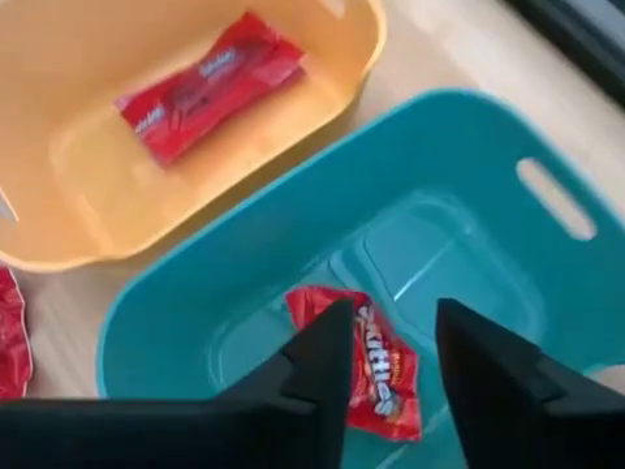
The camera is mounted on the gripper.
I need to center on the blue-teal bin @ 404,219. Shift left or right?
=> Right
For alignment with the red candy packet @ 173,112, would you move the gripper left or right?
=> Left
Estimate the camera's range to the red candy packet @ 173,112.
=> About 10.1 in
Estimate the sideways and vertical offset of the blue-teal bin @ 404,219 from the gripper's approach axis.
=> Right by 0.7 in / down by 0.9 in
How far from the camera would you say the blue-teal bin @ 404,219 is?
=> About 9.9 in
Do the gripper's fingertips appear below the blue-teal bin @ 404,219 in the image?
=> Yes
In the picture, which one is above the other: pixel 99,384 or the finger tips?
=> The finger tips
